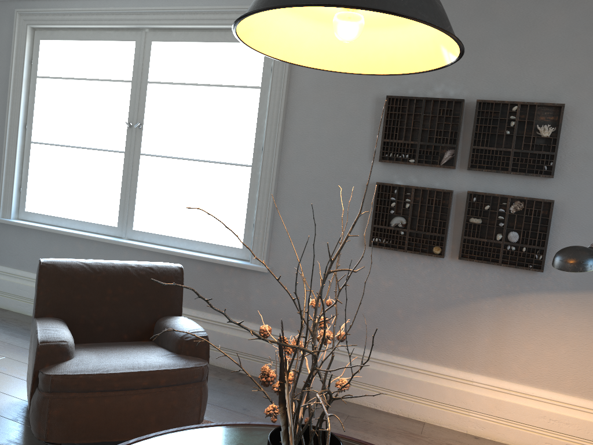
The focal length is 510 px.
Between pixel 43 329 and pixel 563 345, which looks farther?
pixel 563 345

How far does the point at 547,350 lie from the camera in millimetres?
2971

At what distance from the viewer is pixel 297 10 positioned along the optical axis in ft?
4.12

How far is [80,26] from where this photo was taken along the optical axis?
164 inches

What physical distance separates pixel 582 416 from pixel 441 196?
4.79 feet

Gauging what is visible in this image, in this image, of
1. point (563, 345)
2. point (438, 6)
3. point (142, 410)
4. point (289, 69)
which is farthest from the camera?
point (289, 69)

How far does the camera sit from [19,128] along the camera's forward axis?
4404mm

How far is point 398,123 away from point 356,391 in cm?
174

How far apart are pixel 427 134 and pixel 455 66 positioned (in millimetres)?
446

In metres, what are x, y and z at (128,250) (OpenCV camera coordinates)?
(-1.32, 0.24, 4.02)

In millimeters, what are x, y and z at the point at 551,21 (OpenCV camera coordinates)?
(1460, -1129, 2939)

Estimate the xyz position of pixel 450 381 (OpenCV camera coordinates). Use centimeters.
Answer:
(94, 99, 314)

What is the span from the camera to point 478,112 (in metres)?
3.06

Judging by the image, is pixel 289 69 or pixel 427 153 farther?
pixel 289 69

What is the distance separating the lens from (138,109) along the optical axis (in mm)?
4016

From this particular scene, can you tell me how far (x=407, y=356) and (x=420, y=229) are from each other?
81 cm

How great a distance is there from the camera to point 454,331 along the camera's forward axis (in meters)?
3.15

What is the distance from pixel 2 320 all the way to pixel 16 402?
1601mm

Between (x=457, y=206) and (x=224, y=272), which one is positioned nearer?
(x=457, y=206)

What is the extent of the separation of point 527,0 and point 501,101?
0.61 meters

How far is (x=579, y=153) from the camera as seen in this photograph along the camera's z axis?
2.90 meters

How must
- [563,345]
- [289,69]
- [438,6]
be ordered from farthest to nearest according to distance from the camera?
[289,69] > [563,345] > [438,6]

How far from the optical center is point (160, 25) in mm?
3870
